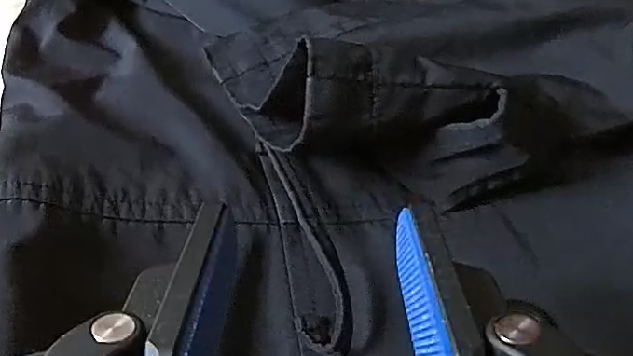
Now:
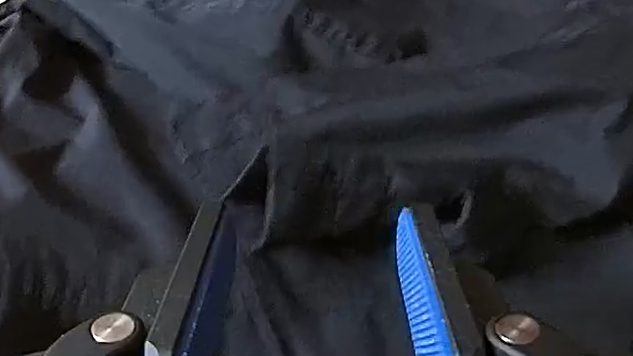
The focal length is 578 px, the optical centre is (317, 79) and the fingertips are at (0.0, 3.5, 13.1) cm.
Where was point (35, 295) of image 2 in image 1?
[74, 207]
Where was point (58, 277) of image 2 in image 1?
[97, 191]
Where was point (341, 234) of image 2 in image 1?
[379, 129]
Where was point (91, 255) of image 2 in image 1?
[132, 171]
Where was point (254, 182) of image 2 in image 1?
[291, 95]
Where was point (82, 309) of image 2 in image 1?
[122, 220]
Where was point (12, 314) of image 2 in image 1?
[50, 223]
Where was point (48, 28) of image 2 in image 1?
out of view
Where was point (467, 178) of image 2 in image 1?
[500, 81]
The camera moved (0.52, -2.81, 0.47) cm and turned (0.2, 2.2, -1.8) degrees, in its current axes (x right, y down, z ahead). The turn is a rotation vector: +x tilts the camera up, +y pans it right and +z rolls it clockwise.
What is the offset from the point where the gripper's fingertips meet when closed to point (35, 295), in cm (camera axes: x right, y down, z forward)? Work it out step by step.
Match in image 1: (74, 207)
Lens distortion: too large to triangulate
Depth ≈ 14.8 cm
Right of the camera ≈ -8.4 cm
Down from the camera ≈ 6.4 cm
Offset = (right, down, depth) - fingertips = (-8.4, 6.4, 14.8) - (0.0, 3.5, 13.1) = (-8.4, 2.9, 1.7) cm
Would the fingertips close on that exact spot? no
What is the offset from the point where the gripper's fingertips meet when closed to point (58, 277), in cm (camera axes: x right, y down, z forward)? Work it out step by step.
Match in image 1: (97, 191)
Lens distortion: too large to triangulate
Depth ≈ 15.7 cm
Right of the camera ≈ -8.0 cm
Down from the camera ≈ 6.1 cm
Offset = (right, down, depth) - fingertips = (-8.0, 6.1, 15.7) - (0.0, 3.5, 13.1) = (-8.0, 2.6, 2.6) cm
Would the fingertips close on that exact spot? no
